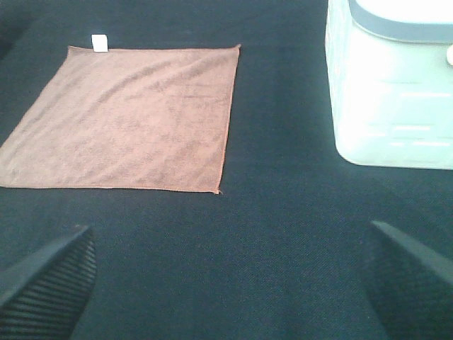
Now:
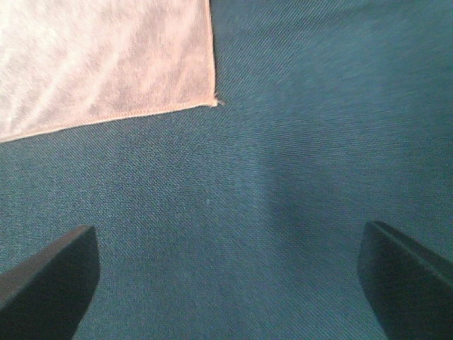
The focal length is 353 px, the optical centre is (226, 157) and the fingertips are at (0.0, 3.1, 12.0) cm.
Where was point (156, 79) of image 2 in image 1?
[185, 173]
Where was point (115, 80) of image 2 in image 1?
[160, 168]
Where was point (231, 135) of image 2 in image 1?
[222, 211]
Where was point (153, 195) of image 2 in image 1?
[163, 237]
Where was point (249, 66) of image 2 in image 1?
[241, 179]
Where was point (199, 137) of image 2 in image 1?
[203, 208]
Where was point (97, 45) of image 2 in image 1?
[154, 150]
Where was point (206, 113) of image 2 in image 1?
[211, 196]
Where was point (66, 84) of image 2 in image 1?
[127, 165]
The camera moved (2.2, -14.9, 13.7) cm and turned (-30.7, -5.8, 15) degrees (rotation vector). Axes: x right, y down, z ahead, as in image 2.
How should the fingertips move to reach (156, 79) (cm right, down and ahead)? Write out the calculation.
In image 1: (185, 173)
Lens distortion: small
Without the rotation = (185, 173) rotated by (30.7, 5.8, -15) degrees = (198, -21)
Parallax in y = -21 - 79 = -100 px
Pixels from centre = -21 - 157 = -178 px
Depth = (focal length * move down - pixels from centre * move ahead) / parallax = (353 * (-14.9) - (-178) * 13.7) / (-100) = (-5259.7 - (-2438.6)) / (-100) = -2821.1 / (-100) = 28.2 cm
Right of the camera = (x - centre x) * depth / focal length = (156 - 226) * 28.2 / 353 = -5.6 cm
Down from the camera = (y - centre y) * depth / focal length = (79 - 157) * 28.2 / 353 = -6.2 cm
Offset = (right, down, depth) - fingertips = (-5.6, -6.2, 28.2) - (0.0, 3.1, 12.0) = (-5.6, -9.3, 16.2) cm
Would the fingertips close on that exact spot? no
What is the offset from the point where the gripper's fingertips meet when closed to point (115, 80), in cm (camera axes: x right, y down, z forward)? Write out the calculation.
In image 1: (160, 168)
Lens distortion: small
Without the rotation = (160, 168) rotated by (30.7, 5.8, -15) degrees = (170, -19)
Parallax in y = -19 - 80 = -99 px
Pixels from centre = -19 - 157 = -176 px
Depth = (focal length * move down - pixels from centre * move ahead) / parallax = (353 * (-14.9) - (-176) * 13.7) / (-99) = (-5259.7 - (-2411.2)) / (-99) = -2848.5 / (-99) = 28.8 cm
Right of the camera = (x - centre x) * depth / focal length = (115 - 226) * 28.8 / 353 = -9.1 cm
Down from the camera = (y - centre y) * depth / focal length = (80 - 157) * 28.8 / 353 = -6.3 cm
Offset = (right, down, depth) - fingertips = (-9.1, -6.3, 28.8) - (0.0, 3.1, 12.0) = (-9.1, -9.4, 16.8) cm
Would the fingertips close on that exact spot? no
